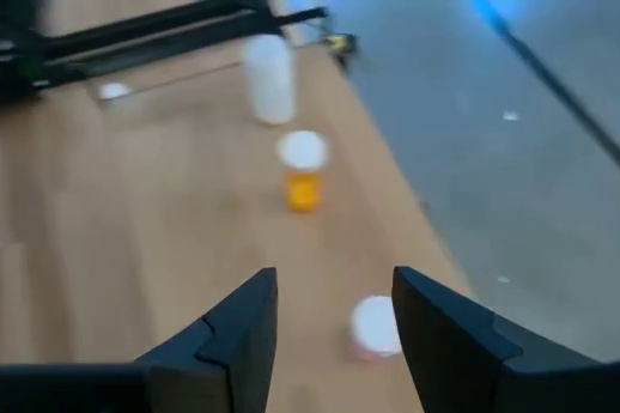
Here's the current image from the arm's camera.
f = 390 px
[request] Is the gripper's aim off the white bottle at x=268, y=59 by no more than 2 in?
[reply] No.
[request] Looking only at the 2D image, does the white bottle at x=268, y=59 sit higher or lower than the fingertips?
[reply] Higher.
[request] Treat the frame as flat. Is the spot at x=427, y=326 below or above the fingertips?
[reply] Below.
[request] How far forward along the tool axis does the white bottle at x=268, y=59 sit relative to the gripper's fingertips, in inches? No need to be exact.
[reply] 7
